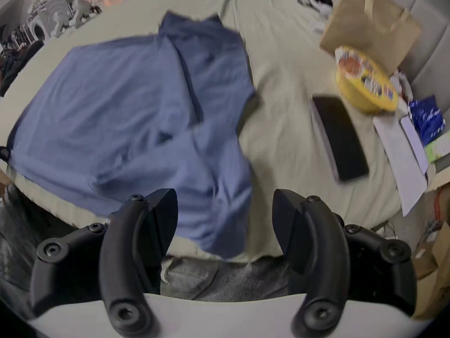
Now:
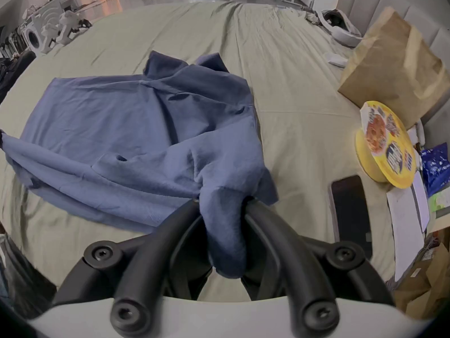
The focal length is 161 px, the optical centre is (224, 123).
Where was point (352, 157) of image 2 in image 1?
[334, 88]
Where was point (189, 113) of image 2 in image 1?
[195, 49]
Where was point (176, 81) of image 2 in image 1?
[185, 28]
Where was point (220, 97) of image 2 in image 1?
[218, 39]
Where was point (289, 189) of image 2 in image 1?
[274, 98]
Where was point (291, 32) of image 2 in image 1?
[281, 9]
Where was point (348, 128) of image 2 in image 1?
[328, 69]
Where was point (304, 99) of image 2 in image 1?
[287, 47]
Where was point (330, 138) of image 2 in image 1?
[310, 71]
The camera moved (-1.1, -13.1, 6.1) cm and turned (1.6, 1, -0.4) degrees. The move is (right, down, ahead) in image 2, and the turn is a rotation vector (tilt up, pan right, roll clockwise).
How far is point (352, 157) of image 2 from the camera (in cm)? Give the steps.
Same point in image 1: (334, 88)
Lens distortion: too large to triangulate
Depth ≈ 23.7 cm
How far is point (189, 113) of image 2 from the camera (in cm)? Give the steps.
Same point in image 1: (195, 49)
Lens distortion: too large to triangulate
Depth ≈ 26.1 cm
